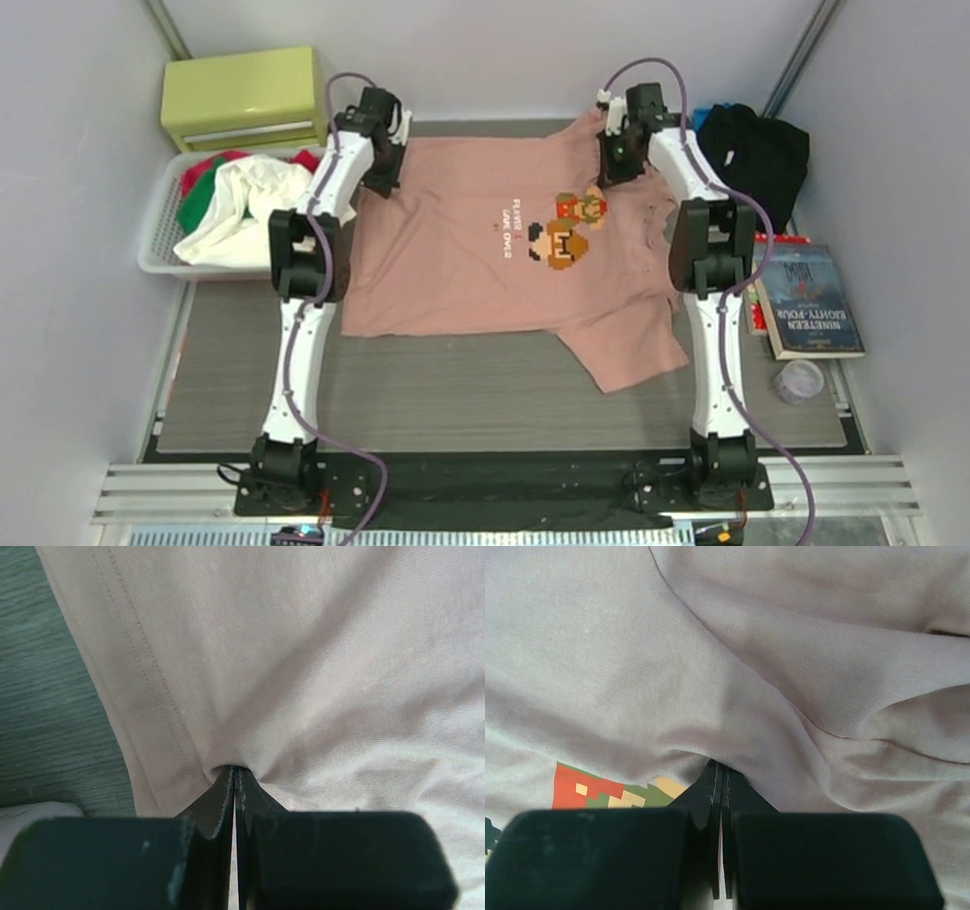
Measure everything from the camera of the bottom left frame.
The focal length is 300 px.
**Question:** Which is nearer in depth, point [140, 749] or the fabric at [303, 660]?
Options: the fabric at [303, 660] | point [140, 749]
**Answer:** the fabric at [303, 660]

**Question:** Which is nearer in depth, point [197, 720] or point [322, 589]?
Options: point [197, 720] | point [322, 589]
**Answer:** point [322, 589]

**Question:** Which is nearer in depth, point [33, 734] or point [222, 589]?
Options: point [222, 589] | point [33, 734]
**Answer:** point [222, 589]

